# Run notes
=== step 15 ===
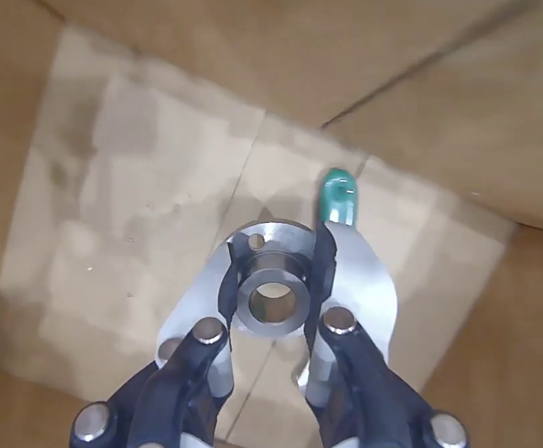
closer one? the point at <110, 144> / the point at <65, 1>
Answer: The point at <65, 1>
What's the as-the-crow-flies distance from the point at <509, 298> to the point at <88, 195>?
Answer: 259 mm
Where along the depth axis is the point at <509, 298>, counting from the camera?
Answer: 184 mm
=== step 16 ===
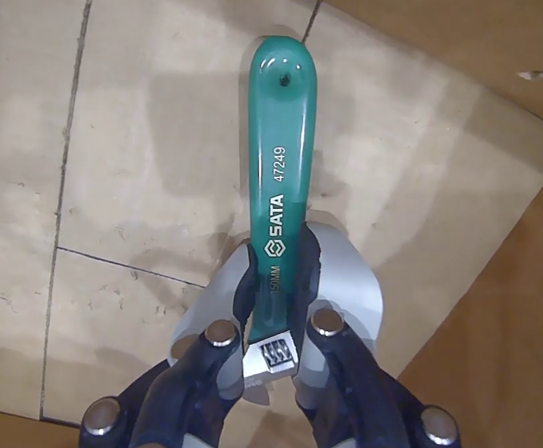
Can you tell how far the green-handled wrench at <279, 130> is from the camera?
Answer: 106 mm
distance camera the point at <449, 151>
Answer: 118 mm
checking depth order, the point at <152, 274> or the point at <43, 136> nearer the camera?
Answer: The point at <43, 136>
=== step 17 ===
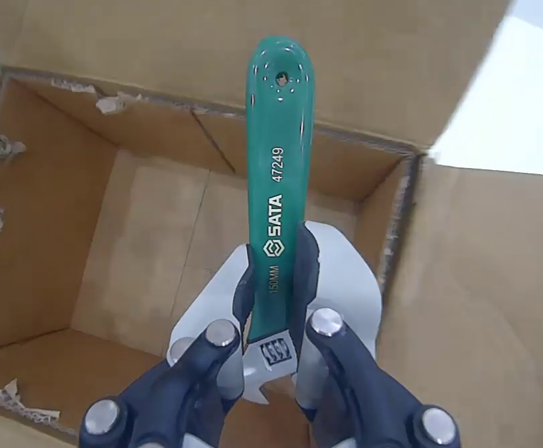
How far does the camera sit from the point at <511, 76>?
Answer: 344 mm
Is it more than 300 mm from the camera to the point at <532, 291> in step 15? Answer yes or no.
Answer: No
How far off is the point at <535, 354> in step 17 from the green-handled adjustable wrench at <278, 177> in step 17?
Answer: 163 mm
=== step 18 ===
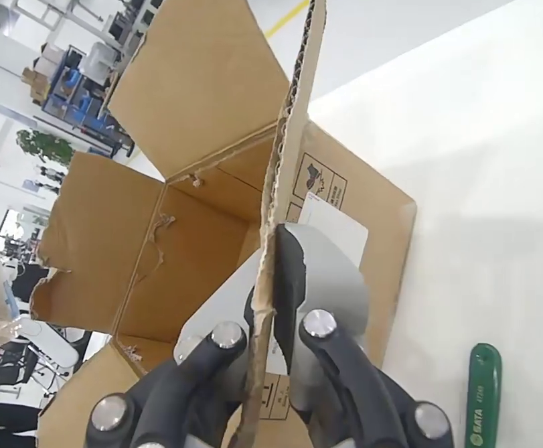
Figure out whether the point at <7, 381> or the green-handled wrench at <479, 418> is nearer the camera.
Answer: The green-handled wrench at <479, 418>
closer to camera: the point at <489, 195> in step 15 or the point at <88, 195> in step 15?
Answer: The point at <489, 195> in step 15
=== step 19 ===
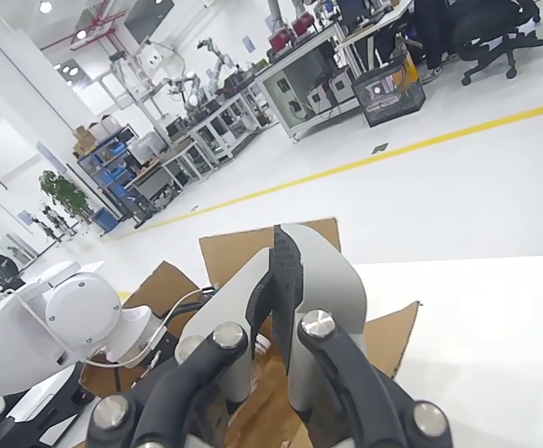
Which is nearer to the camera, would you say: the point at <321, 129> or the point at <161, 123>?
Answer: The point at <321, 129>
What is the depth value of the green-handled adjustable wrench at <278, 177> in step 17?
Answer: 113 mm
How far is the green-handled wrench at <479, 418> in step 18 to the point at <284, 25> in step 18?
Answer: 2612 mm
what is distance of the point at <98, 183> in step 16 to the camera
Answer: 117 mm
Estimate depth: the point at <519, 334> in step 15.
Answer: 169 mm
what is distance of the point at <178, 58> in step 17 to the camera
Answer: 212 mm
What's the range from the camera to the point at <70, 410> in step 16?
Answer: 163 mm
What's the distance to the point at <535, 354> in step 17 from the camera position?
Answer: 152 mm
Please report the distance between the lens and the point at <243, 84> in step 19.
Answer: 5430 mm
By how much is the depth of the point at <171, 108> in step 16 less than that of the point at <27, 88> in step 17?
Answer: 156 mm
